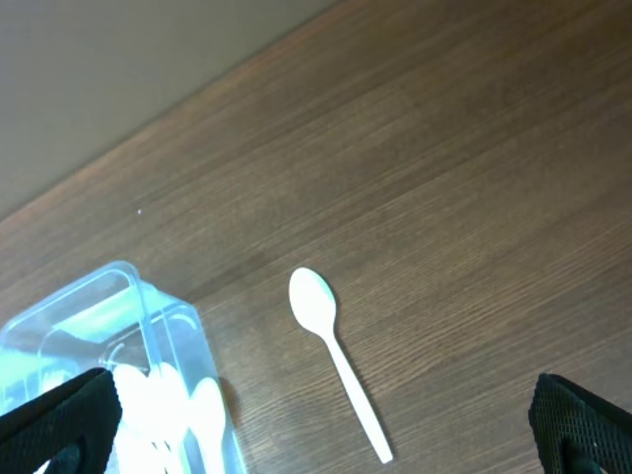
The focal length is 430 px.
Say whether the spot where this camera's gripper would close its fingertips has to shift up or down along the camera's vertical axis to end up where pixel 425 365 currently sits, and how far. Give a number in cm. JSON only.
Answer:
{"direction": "down", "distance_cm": 6.4}

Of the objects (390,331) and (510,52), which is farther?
(510,52)

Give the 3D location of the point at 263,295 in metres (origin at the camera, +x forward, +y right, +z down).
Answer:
(0.388, -0.047, 0.053)

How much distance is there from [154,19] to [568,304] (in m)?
0.448

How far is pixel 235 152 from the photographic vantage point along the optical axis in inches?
17.96

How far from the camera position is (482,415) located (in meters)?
0.304

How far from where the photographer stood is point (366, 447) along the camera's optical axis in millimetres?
320

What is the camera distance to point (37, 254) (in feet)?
1.602

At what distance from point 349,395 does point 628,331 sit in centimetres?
20.7

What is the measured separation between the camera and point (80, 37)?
1.320 ft

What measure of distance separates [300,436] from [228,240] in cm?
19.0

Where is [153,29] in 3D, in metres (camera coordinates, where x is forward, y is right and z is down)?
(0.426, -0.162, -0.207)

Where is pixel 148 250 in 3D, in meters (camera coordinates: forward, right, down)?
(0.444, -0.173, 0.014)

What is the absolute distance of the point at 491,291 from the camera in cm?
33.2

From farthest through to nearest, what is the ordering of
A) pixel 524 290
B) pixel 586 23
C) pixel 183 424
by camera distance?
pixel 586 23, pixel 183 424, pixel 524 290

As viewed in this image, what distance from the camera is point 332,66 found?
45.8 cm

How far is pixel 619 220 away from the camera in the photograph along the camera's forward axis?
0.322 metres

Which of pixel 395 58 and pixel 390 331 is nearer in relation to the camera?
pixel 390 331

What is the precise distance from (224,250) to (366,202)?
14.5cm

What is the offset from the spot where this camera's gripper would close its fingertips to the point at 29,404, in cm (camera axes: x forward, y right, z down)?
(-2.1, -5.1, -0.6)

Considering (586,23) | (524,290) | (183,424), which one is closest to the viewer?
(524,290)

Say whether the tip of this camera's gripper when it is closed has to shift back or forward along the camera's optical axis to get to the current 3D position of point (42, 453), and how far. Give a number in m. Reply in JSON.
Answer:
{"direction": "back", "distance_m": 0.023}

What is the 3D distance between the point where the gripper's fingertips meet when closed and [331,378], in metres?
0.263

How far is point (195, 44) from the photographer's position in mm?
458

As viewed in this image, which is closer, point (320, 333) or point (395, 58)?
point (320, 333)

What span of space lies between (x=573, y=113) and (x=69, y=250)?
523 millimetres

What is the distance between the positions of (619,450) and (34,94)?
1.697ft
